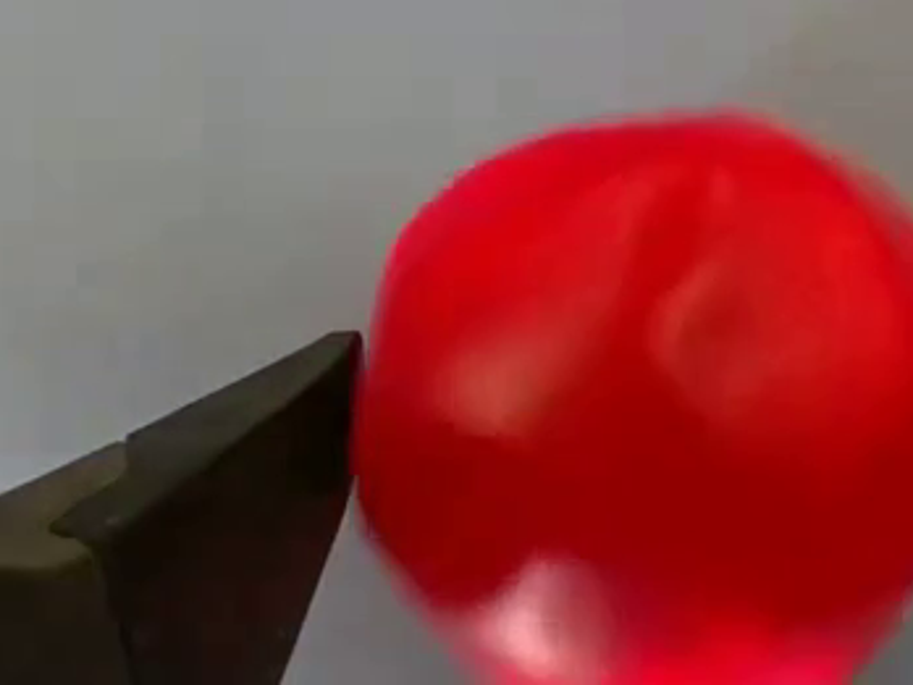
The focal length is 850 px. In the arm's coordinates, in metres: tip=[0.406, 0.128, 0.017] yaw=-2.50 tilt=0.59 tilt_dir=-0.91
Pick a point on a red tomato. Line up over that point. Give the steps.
Red tomato: pixel (672, 400)
Going straight down, the gripper lands at: (665, 368)
Offset right in the picture ≈ -0.001 m
Offset up in the picture ≈ -0.005 m
Picture right, in the arm's axes = (cos(yaw), sin(yaw)) = (cos(-2.50), sin(-2.50)) = (-0.801, -0.598)
Picture up, in the arm's axes = (-sin(yaw), cos(yaw)) = (0.598, -0.801)
Move = offset right × picture right + offset up × picture up = -0.001 × (-0.801, -0.598) + (-0.005) × (0.598, -0.801) = (-0.002, 0.005) m
New position = tip + move = (0.406, 0.128) + (-0.002, 0.005) = (0.404, 0.133) m
Distance to move = √((-0.002)² + 0.005²) = 0.005 m
Lined up before moving (within 0.02 m)? 0.005 < 0.02, so yes
